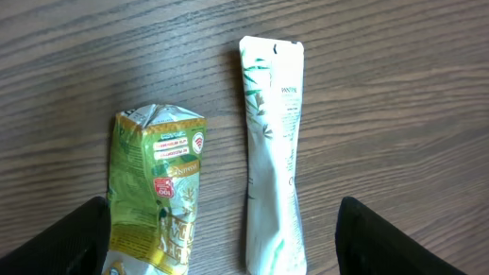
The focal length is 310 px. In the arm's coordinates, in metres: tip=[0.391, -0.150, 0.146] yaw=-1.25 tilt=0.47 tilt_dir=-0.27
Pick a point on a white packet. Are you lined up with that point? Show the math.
White packet: at (270, 57)
Going straight down, the gripper lands at: (172, 147)
Offset right in the picture ≈ 0.073 m
Offset up in the picture ≈ 0.060 m
Picture right, in the arm's axes = (cos(yaw), sin(yaw)) = (cos(-1.25), sin(-1.25)) = (0.315, -0.949)
Picture up, in the arm's axes = (-sin(yaw), cos(yaw)) = (0.949, 0.315)
Move = offset right · picture right + offset up · picture up = 0.073 · (0.315, -0.949) + 0.060 · (0.949, 0.315) = (0.080, -0.050) m
New position = tip + move = (0.391, -0.150) + (0.080, -0.050) = (0.471, -0.200) m
Distance to move = √(0.080² + (-0.050)²) = 0.094 m
Lined up (within 0.02 m)? 0.094 ≥ 0.02, so no
